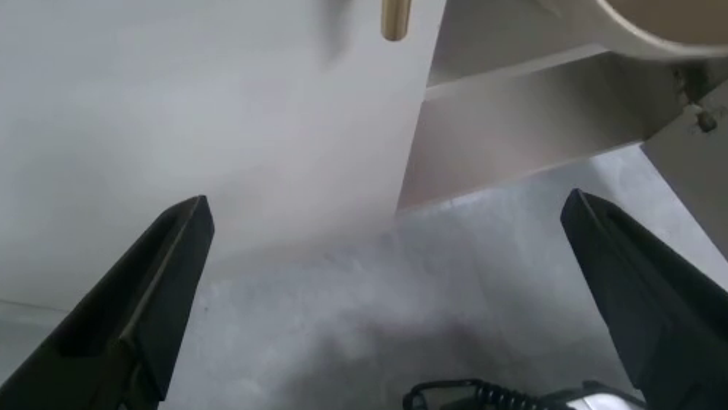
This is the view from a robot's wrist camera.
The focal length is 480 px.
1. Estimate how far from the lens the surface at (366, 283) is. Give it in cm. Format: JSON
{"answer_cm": 73.0}
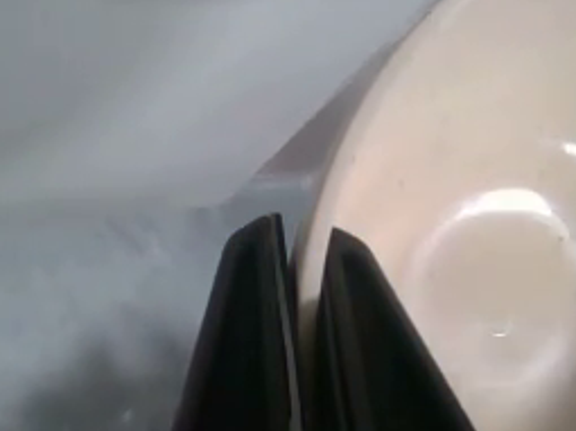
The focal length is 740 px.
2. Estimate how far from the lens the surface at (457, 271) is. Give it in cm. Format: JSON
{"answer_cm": 18.2}
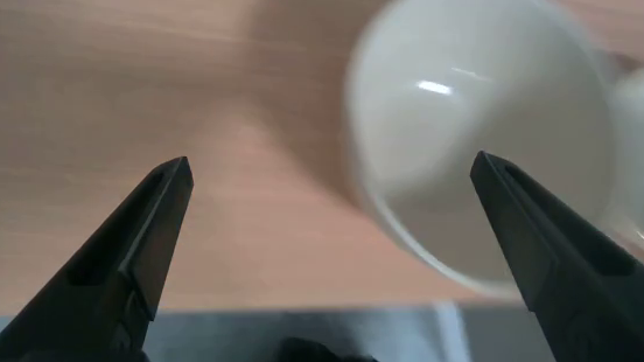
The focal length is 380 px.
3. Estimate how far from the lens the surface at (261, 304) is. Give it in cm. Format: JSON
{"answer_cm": 20.9}
